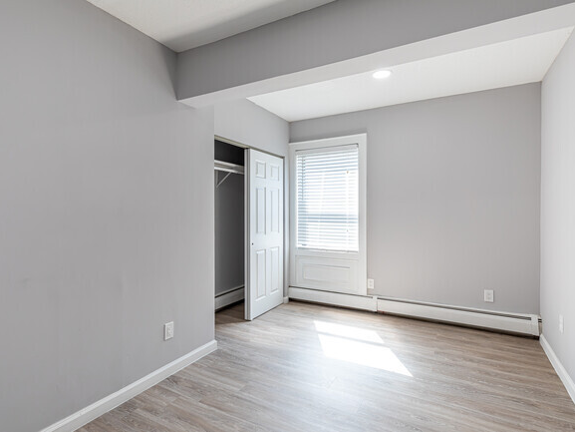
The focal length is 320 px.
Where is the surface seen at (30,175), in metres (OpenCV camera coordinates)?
(-1.36, -0.22, 1.70)

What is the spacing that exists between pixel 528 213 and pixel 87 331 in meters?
3.93

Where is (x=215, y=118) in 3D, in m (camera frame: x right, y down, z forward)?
(-0.71, -0.97, 3.17)

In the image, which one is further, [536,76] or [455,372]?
[536,76]

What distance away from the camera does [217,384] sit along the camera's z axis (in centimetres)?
235

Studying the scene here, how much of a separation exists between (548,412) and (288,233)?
10.3 feet

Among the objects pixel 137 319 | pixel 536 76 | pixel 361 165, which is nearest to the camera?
pixel 137 319

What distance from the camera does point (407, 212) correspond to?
3789mm

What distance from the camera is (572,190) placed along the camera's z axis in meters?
2.18

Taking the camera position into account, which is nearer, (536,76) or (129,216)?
(129,216)

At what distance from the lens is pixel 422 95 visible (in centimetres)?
353

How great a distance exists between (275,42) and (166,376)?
255 centimetres

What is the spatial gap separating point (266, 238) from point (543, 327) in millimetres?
2978

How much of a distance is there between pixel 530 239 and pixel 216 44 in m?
3.44

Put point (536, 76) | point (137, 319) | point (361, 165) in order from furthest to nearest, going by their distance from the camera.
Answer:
1. point (361, 165)
2. point (536, 76)
3. point (137, 319)

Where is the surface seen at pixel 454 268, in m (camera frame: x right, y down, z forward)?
(1.87, 0.59, 3.53)

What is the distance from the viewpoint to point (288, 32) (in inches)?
80.0

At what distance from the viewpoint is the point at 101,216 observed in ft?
6.66

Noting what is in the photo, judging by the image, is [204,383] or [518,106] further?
[518,106]

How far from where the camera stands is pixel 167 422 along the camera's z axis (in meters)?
1.94

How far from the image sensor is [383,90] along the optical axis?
3.39 meters

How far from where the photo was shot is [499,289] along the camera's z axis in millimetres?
3321

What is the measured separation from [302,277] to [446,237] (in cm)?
191
